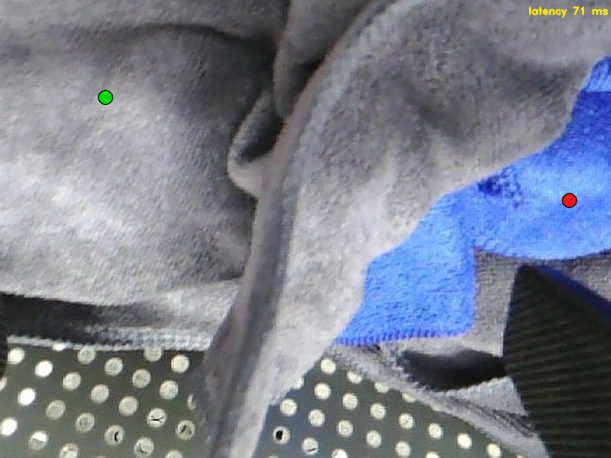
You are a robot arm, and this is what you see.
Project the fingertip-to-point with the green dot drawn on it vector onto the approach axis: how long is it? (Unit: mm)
41
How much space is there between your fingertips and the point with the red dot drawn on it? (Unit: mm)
87
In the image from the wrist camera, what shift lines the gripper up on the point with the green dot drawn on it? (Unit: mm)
35 left, 31 up
